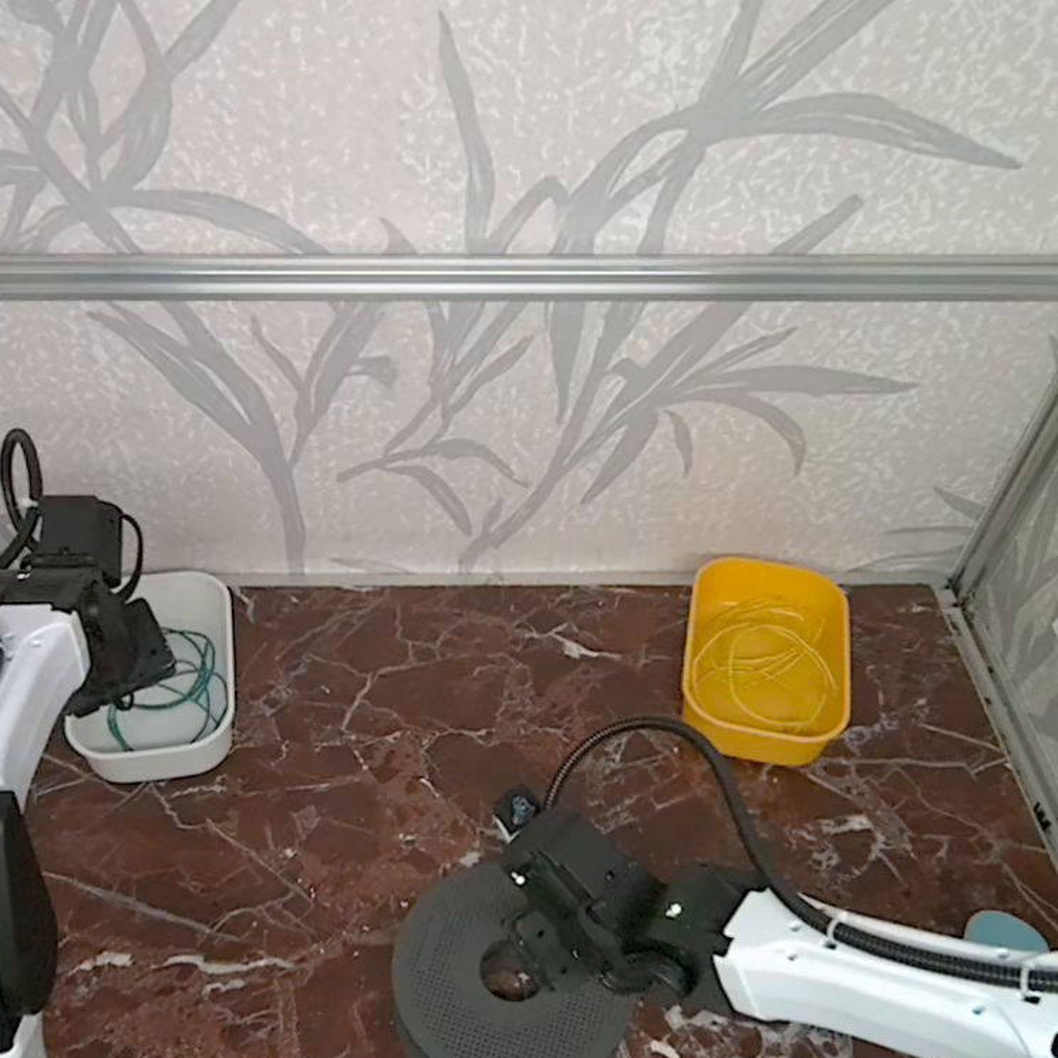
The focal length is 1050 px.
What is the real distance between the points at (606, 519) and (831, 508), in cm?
26.1
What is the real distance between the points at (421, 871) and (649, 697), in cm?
32.7
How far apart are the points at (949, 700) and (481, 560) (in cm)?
54.3
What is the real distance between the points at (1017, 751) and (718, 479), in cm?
43.1
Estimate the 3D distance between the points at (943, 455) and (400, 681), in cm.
64.8
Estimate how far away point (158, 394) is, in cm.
108.4
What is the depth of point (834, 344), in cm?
105.2
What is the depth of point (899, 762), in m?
1.080
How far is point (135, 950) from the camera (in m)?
0.945
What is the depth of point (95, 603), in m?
0.705
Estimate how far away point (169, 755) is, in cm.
105.2
